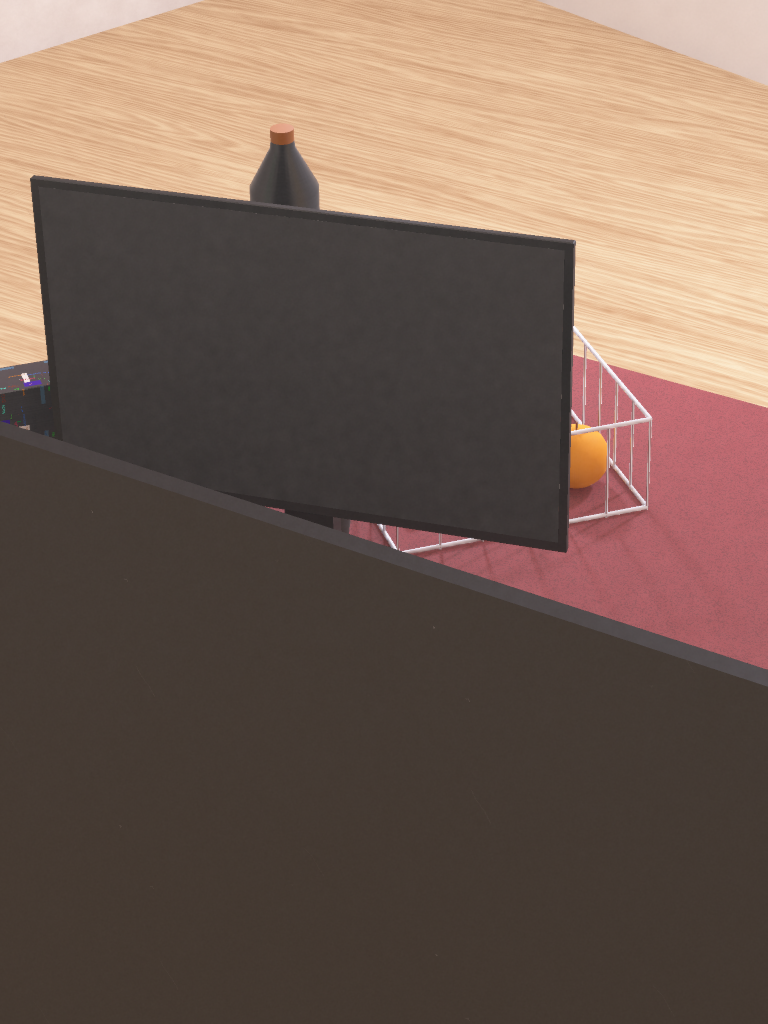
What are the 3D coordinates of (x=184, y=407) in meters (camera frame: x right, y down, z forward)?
(-0.210, -0.110, 2.682)

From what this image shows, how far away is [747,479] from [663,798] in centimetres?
106.7

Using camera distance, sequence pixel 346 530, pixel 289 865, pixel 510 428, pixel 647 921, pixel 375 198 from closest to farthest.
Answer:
pixel 647 921 → pixel 289 865 → pixel 510 428 → pixel 346 530 → pixel 375 198

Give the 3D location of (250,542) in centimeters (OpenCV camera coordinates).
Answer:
(-11.3, 2.6, 214.7)

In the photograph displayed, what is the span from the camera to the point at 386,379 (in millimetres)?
2587

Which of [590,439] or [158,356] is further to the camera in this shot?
[590,439]

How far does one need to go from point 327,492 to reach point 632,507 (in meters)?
0.46

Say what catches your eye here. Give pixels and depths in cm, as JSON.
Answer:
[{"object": "monitor", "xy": [314, 357], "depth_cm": 260.0}]

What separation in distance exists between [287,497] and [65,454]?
507 mm

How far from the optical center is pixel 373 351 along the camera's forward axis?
257.5 cm

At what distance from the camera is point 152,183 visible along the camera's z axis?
545.9cm

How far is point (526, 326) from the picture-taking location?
8.221ft

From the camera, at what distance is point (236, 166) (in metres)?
5.53

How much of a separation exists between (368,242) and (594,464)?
1.906 ft

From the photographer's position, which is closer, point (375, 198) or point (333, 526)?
point (333, 526)

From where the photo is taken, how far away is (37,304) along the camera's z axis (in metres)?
4.98

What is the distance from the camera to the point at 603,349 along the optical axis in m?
4.78

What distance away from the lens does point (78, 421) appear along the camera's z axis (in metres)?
2.73
